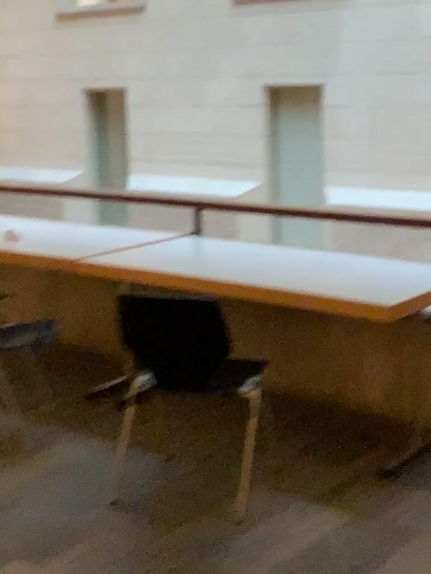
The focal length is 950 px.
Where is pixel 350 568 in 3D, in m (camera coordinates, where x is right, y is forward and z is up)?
(0.43, 3.12, -0.90)

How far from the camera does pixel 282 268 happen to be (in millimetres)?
4145

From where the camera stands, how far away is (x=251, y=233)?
195 inches

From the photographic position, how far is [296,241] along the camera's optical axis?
4.78 meters

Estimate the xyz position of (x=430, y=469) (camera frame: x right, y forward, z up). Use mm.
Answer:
(870, 3880, -736)

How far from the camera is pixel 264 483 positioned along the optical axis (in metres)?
3.81

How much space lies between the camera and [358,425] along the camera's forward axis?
4.38 metres

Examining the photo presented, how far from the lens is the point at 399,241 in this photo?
15.8ft

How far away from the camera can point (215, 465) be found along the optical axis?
13.1 feet

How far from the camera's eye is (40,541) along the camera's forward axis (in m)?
3.41

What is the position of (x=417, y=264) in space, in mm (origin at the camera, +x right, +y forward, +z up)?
(899, 4194, 102)

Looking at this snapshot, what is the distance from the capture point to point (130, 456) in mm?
4105
